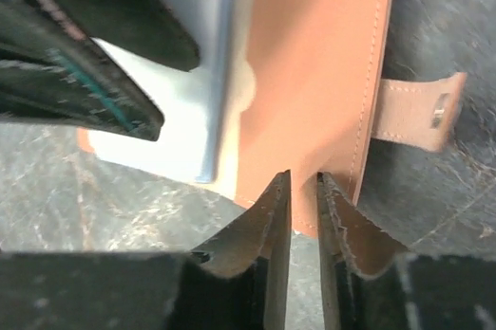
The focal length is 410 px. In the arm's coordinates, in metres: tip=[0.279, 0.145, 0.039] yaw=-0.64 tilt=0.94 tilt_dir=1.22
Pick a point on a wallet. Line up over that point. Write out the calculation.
Wallet: pixel (311, 100)
Spot straight below the gripper: (315, 176)
Gap right in the picture ≈ 0.000 m
Gap up in the picture ≈ 0.030 m
Picture right, in the arm's axes = (cos(yaw), sin(yaw)) = (cos(-0.64), sin(-0.64)) = (0.802, -0.597)
Picture up, in the arm's axes = (-sin(yaw), cos(yaw)) = (0.597, 0.802)
Move = gap right × picture right + gap up × picture up = 0.000 × (0.802, -0.597) + 0.030 × (0.597, 0.802) = (0.018, 0.024) m
New position = tip + move = (0.279, 0.145) + (0.018, 0.024) = (0.297, 0.169) m
Distance to move = √(0.018² + 0.024²) = 0.030 m
Lined up before the move (within 0.02 m)? 0.030 ≥ 0.02, so no
